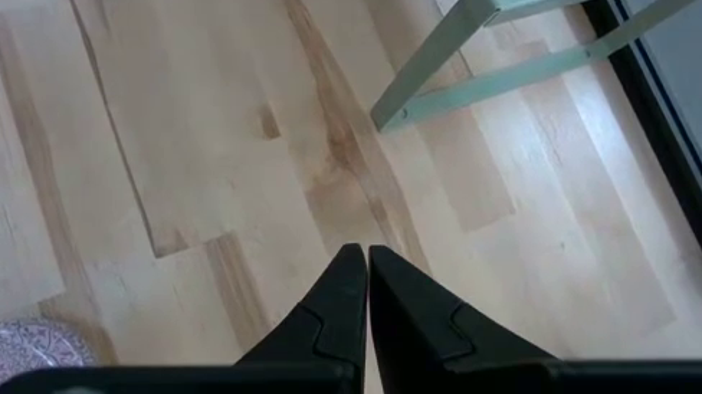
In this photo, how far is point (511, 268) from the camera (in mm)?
303

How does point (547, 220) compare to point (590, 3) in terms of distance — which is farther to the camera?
point (590, 3)

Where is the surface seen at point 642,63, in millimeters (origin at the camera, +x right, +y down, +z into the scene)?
(220, -101, 359)

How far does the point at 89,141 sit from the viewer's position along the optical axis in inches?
9.51

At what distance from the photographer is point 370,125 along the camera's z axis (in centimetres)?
29.5

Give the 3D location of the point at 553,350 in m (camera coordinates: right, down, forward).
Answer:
(0.127, 0.097, 0.300)

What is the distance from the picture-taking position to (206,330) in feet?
0.785

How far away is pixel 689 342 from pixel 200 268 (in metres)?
0.335

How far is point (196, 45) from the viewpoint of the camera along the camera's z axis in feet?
0.891

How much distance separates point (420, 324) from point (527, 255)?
26.3cm

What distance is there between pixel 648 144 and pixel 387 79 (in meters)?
0.216

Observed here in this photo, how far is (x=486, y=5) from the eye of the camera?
17.1cm

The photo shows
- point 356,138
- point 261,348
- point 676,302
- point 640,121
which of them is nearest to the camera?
point 261,348

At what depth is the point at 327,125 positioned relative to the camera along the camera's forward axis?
0.286 m

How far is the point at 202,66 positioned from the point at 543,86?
0.788ft

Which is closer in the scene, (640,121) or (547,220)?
(547,220)

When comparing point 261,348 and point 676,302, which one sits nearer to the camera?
point 261,348

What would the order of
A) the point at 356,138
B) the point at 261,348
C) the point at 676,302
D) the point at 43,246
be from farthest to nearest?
the point at 676,302, the point at 356,138, the point at 43,246, the point at 261,348

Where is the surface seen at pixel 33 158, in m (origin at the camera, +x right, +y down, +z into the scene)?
(-0.163, -0.020, 0.231)

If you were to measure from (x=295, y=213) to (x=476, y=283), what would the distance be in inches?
4.76

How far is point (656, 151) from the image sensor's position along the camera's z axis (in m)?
0.364

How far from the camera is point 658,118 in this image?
35.7 cm

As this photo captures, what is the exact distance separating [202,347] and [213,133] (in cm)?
11.6
